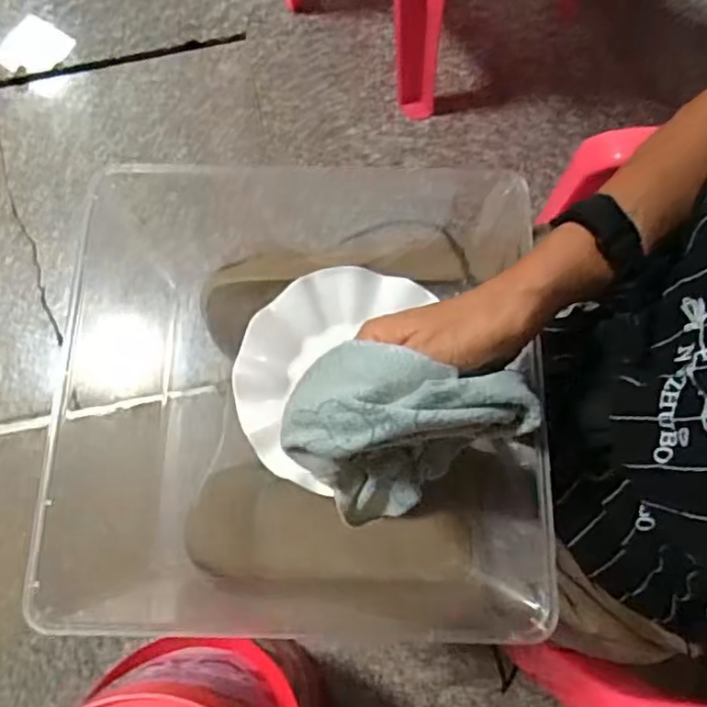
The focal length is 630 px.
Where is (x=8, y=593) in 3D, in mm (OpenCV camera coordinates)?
(-499, 347, 910)

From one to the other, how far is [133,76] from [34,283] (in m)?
0.397

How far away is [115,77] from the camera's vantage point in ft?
3.583

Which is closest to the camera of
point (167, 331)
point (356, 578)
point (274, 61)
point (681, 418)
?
point (681, 418)

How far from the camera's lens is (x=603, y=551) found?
0.436m

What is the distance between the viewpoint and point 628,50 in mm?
1068

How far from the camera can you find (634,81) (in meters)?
1.043

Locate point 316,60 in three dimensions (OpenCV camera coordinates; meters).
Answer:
(-0.064, -0.508, 1.090)

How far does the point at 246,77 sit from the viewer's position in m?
1.090

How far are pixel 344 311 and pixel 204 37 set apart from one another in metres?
0.825

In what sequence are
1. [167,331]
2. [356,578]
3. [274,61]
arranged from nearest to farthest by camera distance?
[356,578], [167,331], [274,61]

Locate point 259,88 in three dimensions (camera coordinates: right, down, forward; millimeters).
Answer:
(-162, -456, 1084)

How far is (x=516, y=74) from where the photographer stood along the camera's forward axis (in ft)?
3.501

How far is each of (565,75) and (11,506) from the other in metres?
1.113

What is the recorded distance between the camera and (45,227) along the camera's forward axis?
3.408 feet

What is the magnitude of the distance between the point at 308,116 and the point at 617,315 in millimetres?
819

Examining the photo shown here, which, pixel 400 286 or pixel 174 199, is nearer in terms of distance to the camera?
pixel 400 286

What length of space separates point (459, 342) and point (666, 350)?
11.6 cm

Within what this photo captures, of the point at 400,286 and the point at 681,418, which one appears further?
the point at 400,286

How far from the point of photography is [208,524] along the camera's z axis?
0.501 m

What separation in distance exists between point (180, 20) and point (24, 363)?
65.3 cm

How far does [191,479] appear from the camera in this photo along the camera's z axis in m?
0.946

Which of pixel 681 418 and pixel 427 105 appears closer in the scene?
pixel 681 418
